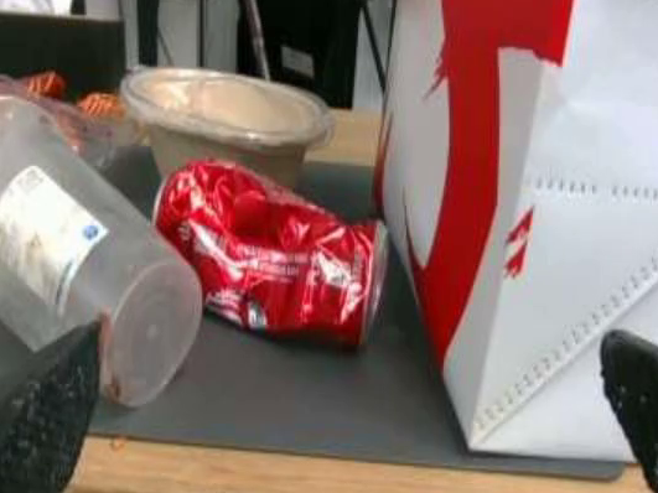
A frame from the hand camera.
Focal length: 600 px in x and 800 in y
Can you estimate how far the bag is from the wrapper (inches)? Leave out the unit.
7.1

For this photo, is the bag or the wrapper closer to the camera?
bag

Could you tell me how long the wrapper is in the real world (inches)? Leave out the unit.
5.4

